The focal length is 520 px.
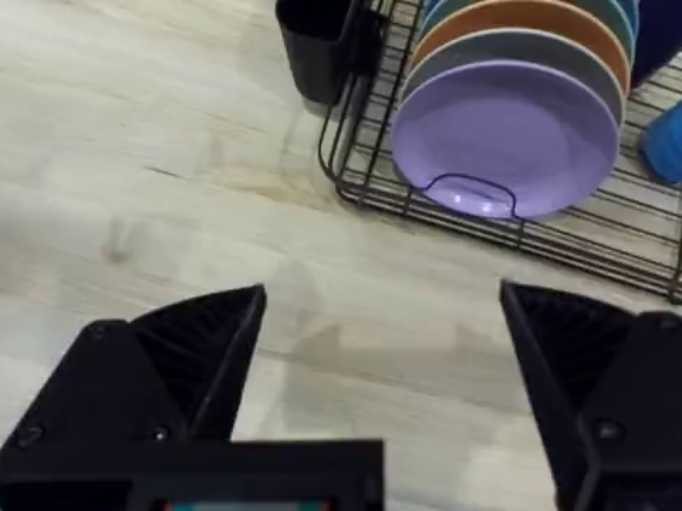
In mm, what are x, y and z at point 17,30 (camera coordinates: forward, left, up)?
(496, 297, 208)

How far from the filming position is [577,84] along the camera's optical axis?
334mm

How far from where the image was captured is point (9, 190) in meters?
0.464

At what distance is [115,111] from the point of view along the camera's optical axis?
485 mm

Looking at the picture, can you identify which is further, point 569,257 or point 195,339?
point 569,257

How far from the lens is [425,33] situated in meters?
0.406

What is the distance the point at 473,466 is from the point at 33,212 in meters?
0.433

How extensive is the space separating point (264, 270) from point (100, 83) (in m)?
0.232

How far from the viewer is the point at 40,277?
0.450 m

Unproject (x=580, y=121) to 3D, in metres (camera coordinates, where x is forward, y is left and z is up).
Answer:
(0.373, -0.177, 0.100)

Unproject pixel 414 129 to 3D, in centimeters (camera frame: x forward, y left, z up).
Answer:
(42.2, -6.0, 10.3)

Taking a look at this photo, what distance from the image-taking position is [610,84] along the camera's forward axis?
35.0 centimetres

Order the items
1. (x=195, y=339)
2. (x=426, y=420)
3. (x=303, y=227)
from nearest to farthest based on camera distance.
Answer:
(x=195, y=339), (x=426, y=420), (x=303, y=227)

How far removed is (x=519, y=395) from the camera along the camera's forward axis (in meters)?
0.452

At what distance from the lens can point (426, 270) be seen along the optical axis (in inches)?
18.53

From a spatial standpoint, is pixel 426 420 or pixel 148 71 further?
pixel 148 71

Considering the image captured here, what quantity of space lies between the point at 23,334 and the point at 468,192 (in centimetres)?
39.0

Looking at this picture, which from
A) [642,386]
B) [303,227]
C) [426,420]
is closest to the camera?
[642,386]

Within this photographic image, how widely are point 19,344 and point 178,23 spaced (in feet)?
1.052

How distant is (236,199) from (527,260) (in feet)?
0.901

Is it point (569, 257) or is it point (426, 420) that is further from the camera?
point (569, 257)

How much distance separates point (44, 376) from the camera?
434 mm

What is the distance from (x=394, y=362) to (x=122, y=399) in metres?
0.338
